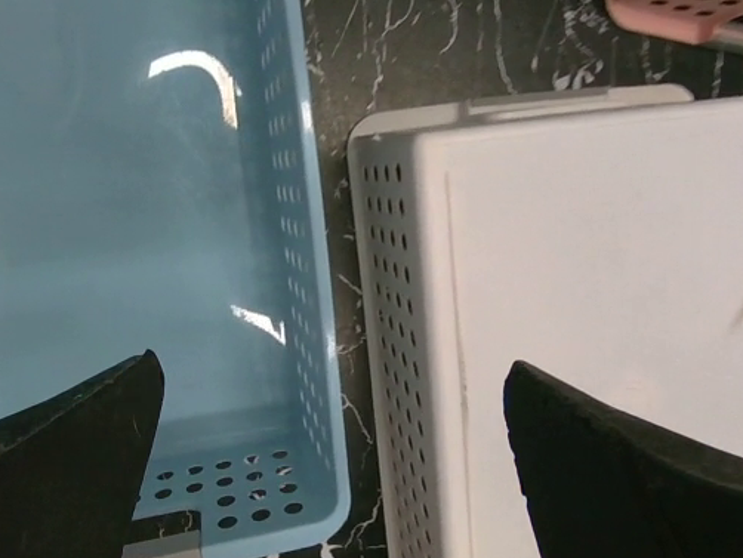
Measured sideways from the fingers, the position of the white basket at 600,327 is 0.117 metres right.
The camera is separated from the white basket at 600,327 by 0.254 metres.
